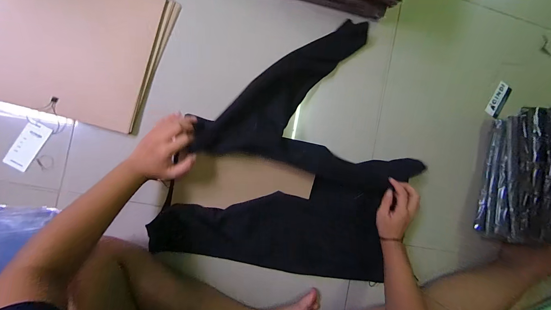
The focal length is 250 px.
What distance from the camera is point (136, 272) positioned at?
392 millimetres

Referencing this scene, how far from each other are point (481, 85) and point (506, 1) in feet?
1.615

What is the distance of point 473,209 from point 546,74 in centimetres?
51.4

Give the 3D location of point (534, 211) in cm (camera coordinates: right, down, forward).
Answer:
(52.0, 11.4, 49.7)

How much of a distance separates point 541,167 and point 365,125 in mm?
350

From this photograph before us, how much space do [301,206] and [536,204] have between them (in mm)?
470

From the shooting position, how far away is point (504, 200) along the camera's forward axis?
0.550 metres

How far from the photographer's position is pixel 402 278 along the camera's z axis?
0.432 meters

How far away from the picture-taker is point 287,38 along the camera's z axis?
54.0 cm

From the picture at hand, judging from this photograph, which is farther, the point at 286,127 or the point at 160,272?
the point at 286,127

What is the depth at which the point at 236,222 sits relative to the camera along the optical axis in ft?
1.568

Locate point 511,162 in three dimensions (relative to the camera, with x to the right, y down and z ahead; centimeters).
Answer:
(52.4, 1.7, 54.9)

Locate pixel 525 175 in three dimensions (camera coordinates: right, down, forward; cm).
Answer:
(52.6, 4.3, 52.1)

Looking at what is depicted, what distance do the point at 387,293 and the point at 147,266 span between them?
0.416m

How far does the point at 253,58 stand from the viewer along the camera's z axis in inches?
20.89

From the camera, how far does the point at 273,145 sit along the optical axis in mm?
465

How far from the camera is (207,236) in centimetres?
46.4

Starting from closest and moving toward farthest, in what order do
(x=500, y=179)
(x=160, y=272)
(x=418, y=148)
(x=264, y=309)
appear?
(x=160, y=272) → (x=264, y=309) → (x=500, y=179) → (x=418, y=148)

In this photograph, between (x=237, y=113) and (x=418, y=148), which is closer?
(x=237, y=113)

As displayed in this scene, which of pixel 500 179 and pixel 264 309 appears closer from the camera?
pixel 264 309

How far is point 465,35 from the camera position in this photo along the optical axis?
619 millimetres

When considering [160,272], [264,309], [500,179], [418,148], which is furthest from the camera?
[418,148]

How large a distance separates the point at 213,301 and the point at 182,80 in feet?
1.393
